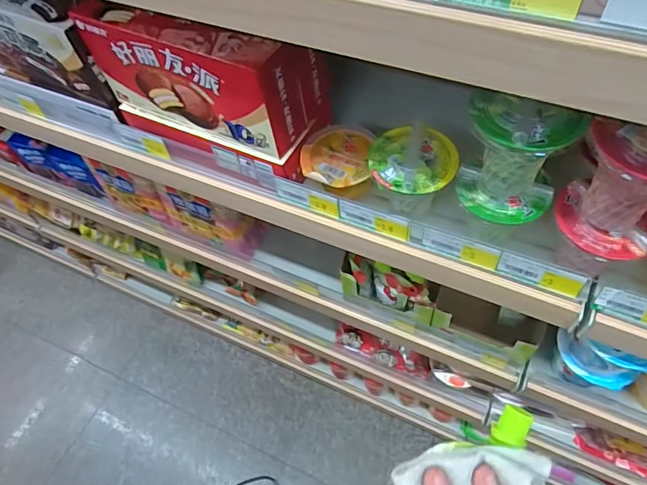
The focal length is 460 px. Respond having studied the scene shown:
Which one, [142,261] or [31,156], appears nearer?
[31,156]

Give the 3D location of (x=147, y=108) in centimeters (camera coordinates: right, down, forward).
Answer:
(-21.1, -16.2, 57.0)

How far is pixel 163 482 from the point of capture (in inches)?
50.96

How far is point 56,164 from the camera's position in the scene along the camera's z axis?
830mm

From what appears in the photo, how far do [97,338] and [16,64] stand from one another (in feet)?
3.534

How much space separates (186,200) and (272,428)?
0.869 m

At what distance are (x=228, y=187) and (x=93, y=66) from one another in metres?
0.203

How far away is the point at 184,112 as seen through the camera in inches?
21.08

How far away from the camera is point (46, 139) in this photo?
2.627 ft

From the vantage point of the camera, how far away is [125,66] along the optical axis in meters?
0.517

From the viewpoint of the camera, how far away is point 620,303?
16.32 inches

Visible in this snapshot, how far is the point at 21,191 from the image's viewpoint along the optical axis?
116.6 centimetres

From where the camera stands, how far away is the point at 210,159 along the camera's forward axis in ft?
1.891

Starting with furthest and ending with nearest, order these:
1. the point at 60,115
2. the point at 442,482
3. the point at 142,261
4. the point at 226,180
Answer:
the point at 142,261, the point at 60,115, the point at 226,180, the point at 442,482

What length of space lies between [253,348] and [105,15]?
988 mm

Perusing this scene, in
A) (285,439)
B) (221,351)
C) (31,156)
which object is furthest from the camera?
(221,351)

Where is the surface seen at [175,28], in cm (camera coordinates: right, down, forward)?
(-14.4, -21.0, 46.1)

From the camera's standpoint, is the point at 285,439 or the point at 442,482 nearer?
the point at 442,482

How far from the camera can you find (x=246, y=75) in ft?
1.393

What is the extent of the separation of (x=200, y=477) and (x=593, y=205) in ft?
4.159

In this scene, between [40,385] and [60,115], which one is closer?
[60,115]

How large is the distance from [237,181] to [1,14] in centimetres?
31.7

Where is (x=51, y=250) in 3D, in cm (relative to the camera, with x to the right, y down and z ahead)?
(-83.8, 2.6, 147.7)
